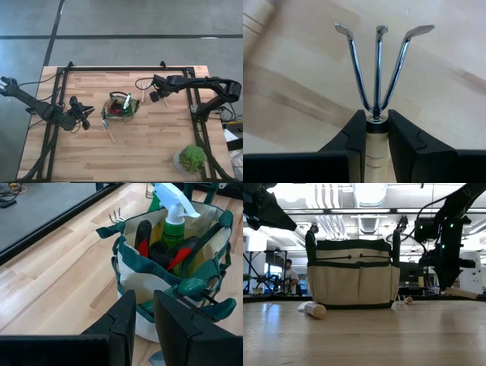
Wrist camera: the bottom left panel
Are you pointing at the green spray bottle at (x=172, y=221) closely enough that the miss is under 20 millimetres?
No
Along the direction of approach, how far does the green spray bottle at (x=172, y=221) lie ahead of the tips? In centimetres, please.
~13 centimetres
